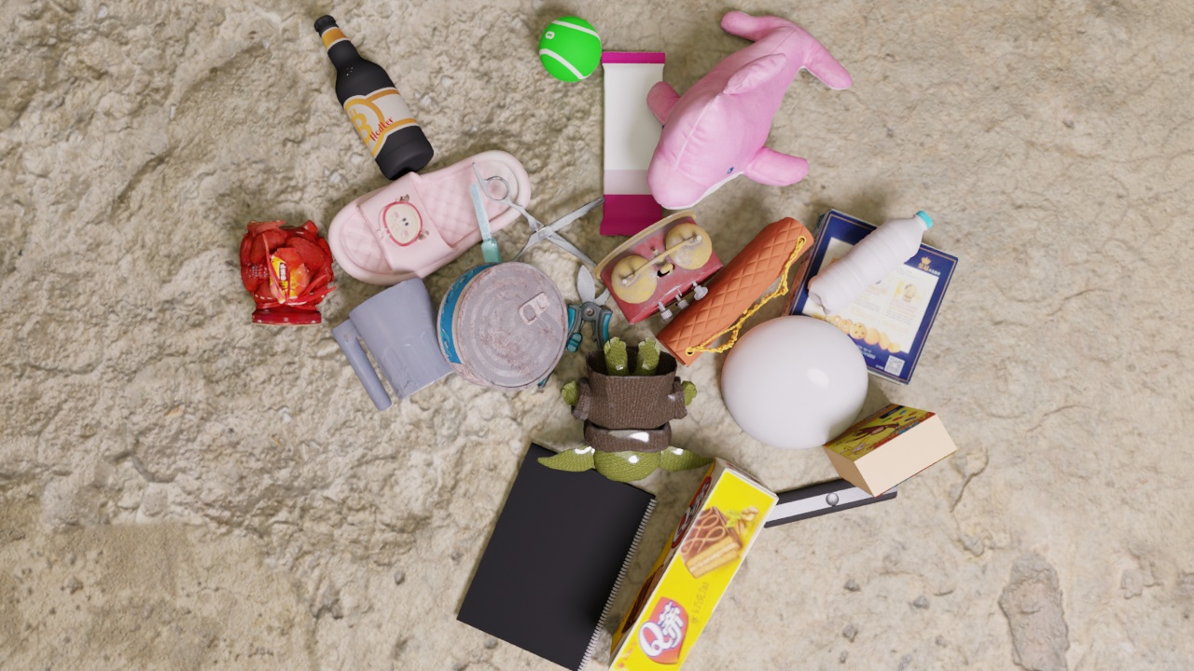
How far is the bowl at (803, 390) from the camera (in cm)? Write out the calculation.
Edges: (720, 382), (868, 382)
True size: about 15.1 cm
Size in pixels = 868 - 720 = 148 px
Focal length: about 860 px
Depth = focal length * true size / size in pixels = 860 * 15.1 / 148 = 87.7 cm
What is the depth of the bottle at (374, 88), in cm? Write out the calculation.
Edges: (320, 16), (414, 172)
True size: about 19.1 cm
Size in pixels = sqrt((414 - 320)^2 + (172 - 16)^2) = 182 px
Depth = focal length * true size / size in pixels = 860 * 19.1 / 182 = 90.3 cm
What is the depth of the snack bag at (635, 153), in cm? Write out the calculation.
Edges: (633, 52), (631, 235)
True size: about 19.7 cm
Size in pixels = sqrt((633 - 631)^2 + (235 - 52)^2) = 183 px
Depth = focal length * true size / size in pixels = 860 * 19.7 / 183 = 92.6 cm
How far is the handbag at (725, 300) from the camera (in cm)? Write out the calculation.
Edges: (675, 357), (807, 229)
True size: about 18.7 cm
Size in pixels = sqrt((807 - 675)^2 + (357 - 229)^2) = 184 px
Depth = focal length * true size / size in pixels = 860 * 18.7 / 184 = 87.4 cm
